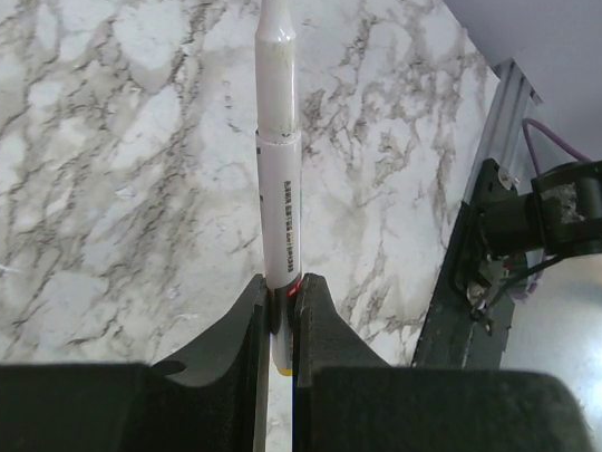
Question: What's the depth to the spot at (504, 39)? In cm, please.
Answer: About 62.7 cm.

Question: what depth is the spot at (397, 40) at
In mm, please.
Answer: About 489 mm.

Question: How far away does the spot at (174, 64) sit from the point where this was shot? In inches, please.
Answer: About 12.3 in.

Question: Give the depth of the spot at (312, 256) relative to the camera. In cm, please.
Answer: About 34.8 cm.

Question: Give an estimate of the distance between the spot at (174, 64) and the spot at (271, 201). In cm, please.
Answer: About 25.1 cm.

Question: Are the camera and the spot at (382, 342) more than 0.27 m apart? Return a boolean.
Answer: True

